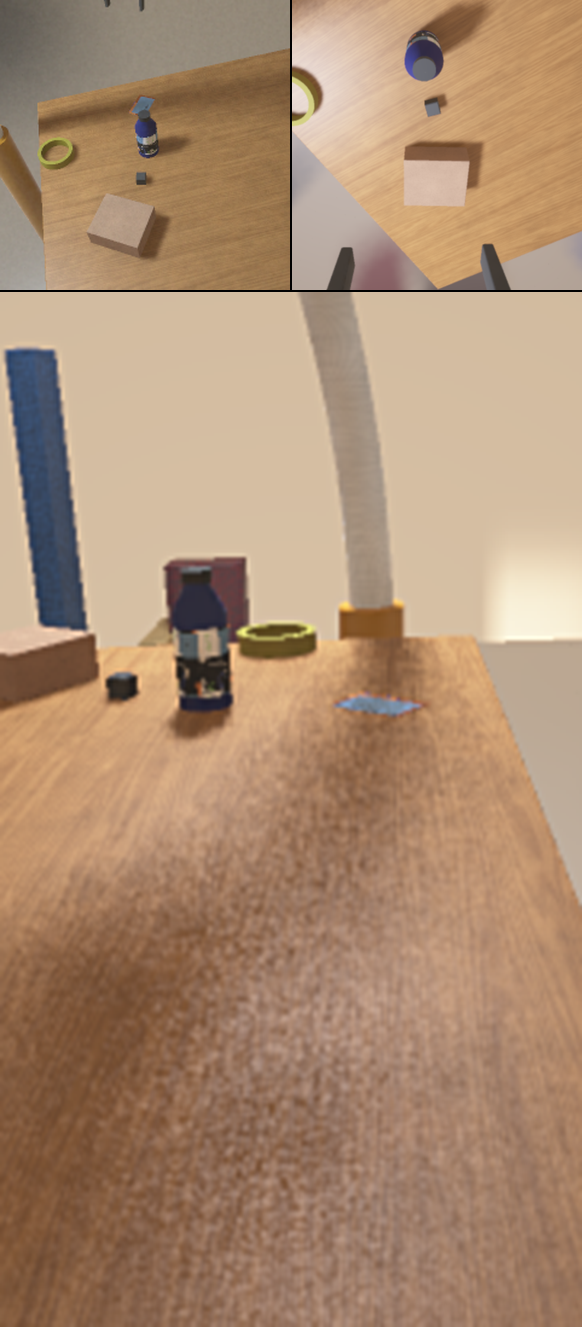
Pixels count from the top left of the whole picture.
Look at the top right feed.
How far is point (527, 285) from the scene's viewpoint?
7.475ft

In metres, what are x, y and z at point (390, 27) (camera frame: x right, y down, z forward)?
(-0.076, -0.191, 0.498)

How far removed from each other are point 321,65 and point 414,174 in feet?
0.829

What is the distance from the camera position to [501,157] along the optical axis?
0.628 meters

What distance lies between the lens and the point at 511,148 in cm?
62.0

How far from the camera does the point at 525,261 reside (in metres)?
2.152

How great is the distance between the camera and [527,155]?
629 millimetres

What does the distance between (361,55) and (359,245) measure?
1.748 m

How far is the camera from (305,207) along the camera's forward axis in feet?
6.072

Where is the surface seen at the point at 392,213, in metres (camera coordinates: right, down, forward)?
(-0.099, 0.153, 0.688)

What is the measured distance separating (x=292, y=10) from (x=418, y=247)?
55.8 centimetres

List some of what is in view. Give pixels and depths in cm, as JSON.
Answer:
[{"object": "cube", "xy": [432, 107], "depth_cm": 54.3}, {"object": "bottle", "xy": [424, 56], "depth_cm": 40.0}, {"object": "box", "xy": [435, 176], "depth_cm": 58.1}]

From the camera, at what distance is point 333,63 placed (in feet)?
1.711

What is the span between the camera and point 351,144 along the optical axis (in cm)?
59.9
